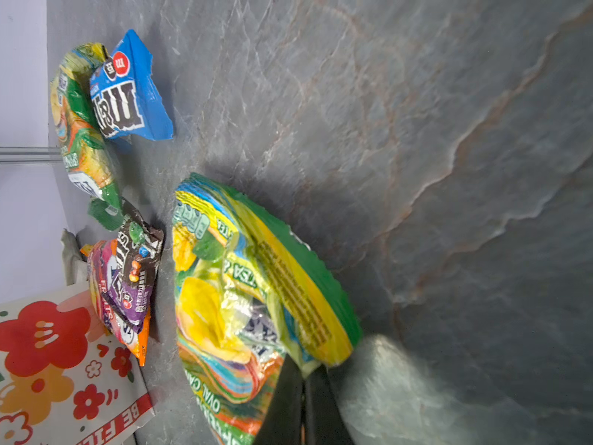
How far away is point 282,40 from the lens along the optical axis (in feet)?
0.335

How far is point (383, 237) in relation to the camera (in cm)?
8.9

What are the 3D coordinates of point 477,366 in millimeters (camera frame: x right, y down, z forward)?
(56, 41, 76)

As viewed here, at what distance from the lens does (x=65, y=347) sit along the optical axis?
33.1 centimetres

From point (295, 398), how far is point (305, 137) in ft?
0.279

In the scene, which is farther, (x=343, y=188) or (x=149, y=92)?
(x=149, y=92)

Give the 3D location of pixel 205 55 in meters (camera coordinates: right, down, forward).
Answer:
(-0.051, -0.088, 0.139)

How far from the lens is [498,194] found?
6.5 centimetres

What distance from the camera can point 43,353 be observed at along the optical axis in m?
0.315

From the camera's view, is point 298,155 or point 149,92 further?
point 149,92

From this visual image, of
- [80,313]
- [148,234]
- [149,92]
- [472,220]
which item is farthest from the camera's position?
[80,313]

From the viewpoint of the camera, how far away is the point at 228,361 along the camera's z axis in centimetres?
10.6

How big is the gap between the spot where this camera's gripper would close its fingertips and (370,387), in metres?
0.035

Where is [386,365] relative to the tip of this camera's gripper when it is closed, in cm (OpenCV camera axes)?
(3.4, 0.5, 0.2)

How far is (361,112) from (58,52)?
543 millimetres

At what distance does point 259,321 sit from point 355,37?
0.097 metres

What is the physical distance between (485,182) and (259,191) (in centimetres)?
9.4

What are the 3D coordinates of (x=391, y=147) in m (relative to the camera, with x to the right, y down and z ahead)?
(0.031, -0.023, 0.081)

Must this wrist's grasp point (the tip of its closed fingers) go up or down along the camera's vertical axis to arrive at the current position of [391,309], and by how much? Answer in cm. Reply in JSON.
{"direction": "up", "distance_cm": 1.7}

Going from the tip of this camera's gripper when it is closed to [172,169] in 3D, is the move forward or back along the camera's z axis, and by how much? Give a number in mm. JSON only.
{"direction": "forward", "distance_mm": 95}

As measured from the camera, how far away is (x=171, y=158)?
18.9 centimetres

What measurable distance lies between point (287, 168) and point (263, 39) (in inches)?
2.14

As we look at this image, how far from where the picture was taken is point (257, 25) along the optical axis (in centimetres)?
10.9

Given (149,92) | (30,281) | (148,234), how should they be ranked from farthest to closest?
(30,281), (148,234), (149,92)

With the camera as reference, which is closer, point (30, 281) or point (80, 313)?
point (80, 313)

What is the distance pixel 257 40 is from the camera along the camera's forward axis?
0.365 ft

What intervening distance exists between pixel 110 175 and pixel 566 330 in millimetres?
279
